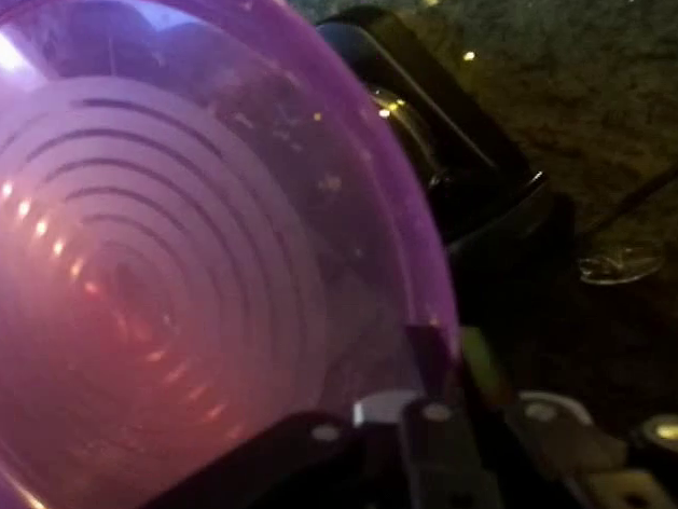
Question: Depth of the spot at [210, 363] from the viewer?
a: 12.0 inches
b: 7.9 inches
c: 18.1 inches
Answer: b

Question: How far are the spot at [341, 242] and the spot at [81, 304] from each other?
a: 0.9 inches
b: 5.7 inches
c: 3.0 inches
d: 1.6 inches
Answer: c

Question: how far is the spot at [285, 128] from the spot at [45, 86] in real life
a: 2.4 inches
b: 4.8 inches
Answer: a

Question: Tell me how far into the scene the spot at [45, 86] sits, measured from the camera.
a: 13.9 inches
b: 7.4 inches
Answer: b

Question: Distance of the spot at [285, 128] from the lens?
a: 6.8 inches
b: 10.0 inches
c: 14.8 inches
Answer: a

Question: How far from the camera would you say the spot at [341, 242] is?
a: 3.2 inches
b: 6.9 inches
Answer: b

